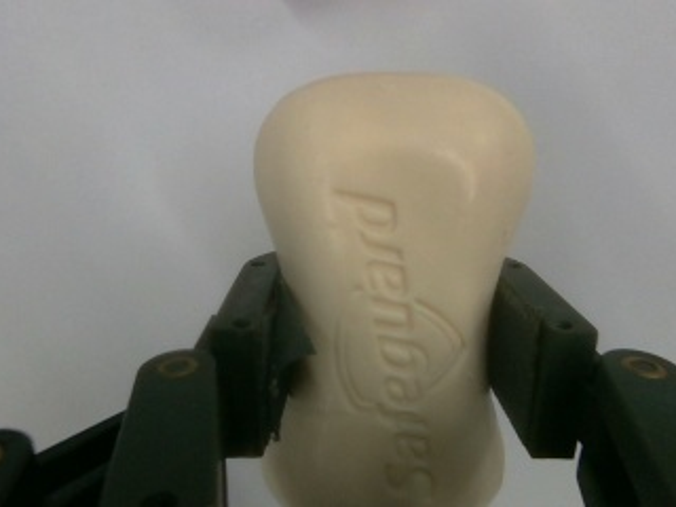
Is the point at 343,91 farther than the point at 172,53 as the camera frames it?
No

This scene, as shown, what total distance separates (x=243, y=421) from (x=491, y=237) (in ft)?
0.172

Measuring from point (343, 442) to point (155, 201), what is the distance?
110mm

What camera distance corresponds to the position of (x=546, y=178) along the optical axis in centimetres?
17.1

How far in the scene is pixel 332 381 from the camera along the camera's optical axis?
82mm

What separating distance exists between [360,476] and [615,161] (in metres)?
0.156

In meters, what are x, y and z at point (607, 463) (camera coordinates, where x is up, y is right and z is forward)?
(-0.030, 0.039, 0.066)

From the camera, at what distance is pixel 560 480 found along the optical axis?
0.165 meters

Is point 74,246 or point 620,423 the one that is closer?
point 620,423

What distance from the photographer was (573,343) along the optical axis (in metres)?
0.071

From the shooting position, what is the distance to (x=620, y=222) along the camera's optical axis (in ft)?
0.567

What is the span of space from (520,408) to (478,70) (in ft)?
0.438

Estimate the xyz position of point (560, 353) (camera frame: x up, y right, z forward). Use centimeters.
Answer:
(-1.6, 3.5, 7.2)

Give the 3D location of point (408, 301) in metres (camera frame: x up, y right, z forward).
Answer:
(-0.008, 0.012, 0.080)

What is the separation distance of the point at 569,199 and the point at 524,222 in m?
0.020

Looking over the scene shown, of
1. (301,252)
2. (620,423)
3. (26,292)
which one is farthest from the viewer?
(26,292)

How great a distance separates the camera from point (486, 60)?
171mm

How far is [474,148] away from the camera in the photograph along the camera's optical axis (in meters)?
0.078

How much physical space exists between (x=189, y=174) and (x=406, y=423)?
115 mm

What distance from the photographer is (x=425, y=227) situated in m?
0.079

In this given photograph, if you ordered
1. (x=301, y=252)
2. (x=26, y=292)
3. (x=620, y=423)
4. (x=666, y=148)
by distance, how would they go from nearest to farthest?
(x=620, y=423) < (x=301, y=252) < (x=26, y=292) < (x=666, y=148)

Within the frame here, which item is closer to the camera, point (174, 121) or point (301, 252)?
point (301, 252)

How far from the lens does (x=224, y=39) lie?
16.2 centimetres
